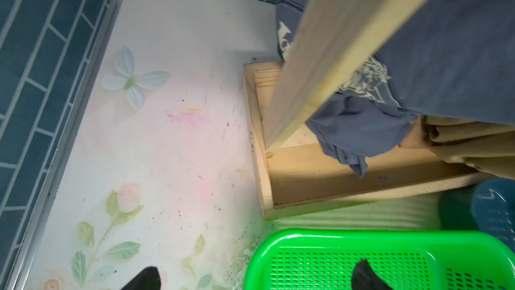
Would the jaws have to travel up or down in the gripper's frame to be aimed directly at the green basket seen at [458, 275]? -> Down.
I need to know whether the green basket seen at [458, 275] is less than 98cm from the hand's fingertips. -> Yes.
